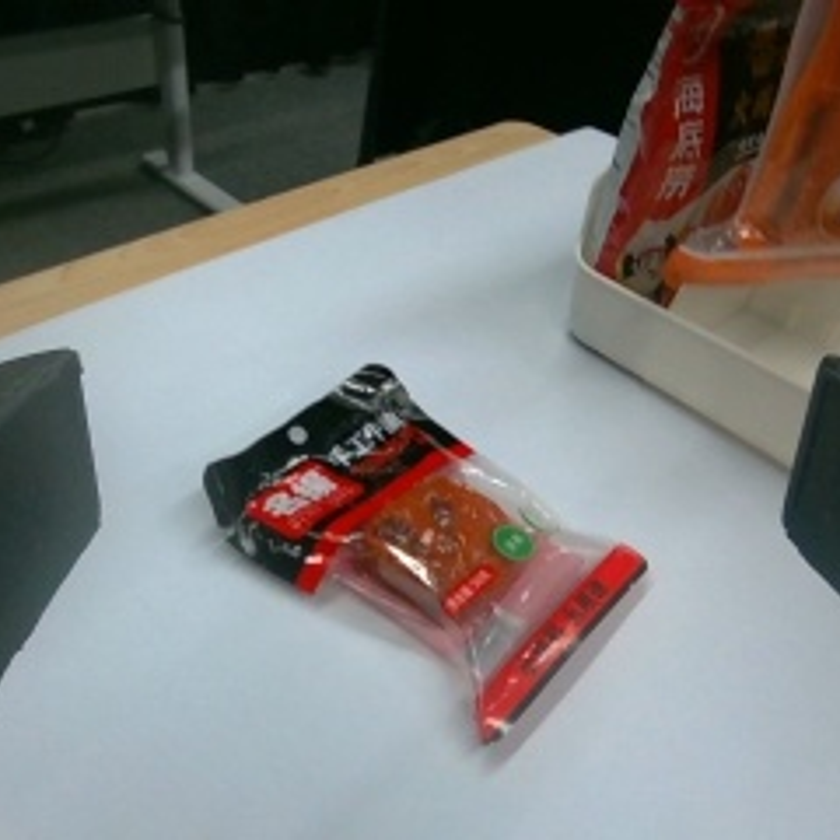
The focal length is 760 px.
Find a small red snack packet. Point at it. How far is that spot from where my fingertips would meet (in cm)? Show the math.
Where the fingertips would meet: pixel (425, 387), depth ≈ 10.8 cm
Small red snack packet: pixel (362, 502), depth ≈ 30.5 cm
Forward = object depth − fingertip depth = 30.5 − 10.8 = 19.7 cm
Right of the fingertips ≈ -1.6 cm
Down from the fingertips ≈ 3.7 cm
Straight-line distance = √(forward² + right² + down²) = √(19.7² + (-1.6)² + 3.7²) = 20.1 cm
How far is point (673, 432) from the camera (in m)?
0.383
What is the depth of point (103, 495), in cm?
31.7
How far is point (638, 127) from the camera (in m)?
0.347
